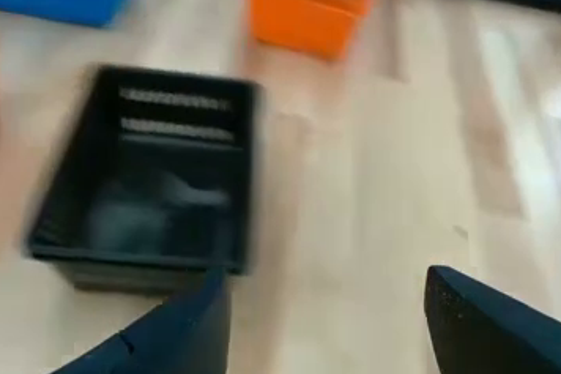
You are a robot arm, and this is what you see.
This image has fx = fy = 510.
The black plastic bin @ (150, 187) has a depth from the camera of 34.6 centimetres.
